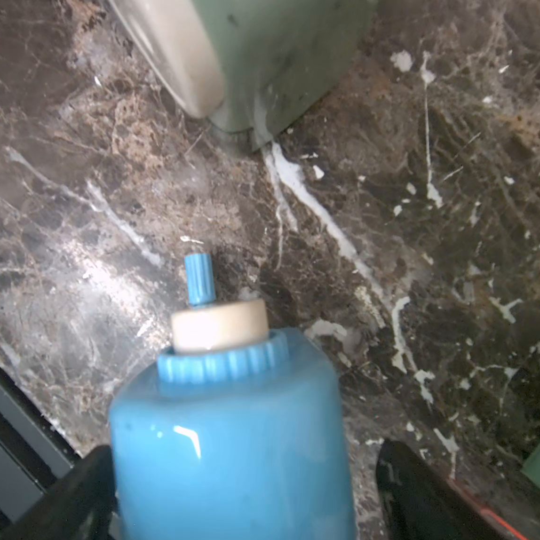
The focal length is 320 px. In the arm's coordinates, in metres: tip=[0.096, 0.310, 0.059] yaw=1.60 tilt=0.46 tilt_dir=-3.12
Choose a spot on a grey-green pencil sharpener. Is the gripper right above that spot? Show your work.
Grey-green pencil sharpener: at (245, 59)
Spot straight below the gripper: (250, 399)
Offset right in the picture ~ -0.002 m
Offset up in the picture ~ 0.099 m
Picture right, in the arm's axes = (cos(yaw), sin(yaw)) = (cos(1.60), sin(1.60)) = (-0.029, 1.000)
Picture up, in the arm's axes = (-sin(yaw), cos(yaw)) = (-1.000, -0.029)
Move = offset right * picture right + offset up * picture up = -0.002 * (-0.029, 1.000) + 0.099 * (-1.000, -0.029) = (-0.099, -0.005) m
New position = tip + move = (0.096, 0.310) + (-0.099, -0.005) = (-0.003, 0.305) m
Length of the move = sqrt((-0.099)**2 + (-0.005)**2) = 0.099 m
Lined up (within 0.02 m)? 0.099 >= 0.02, so no
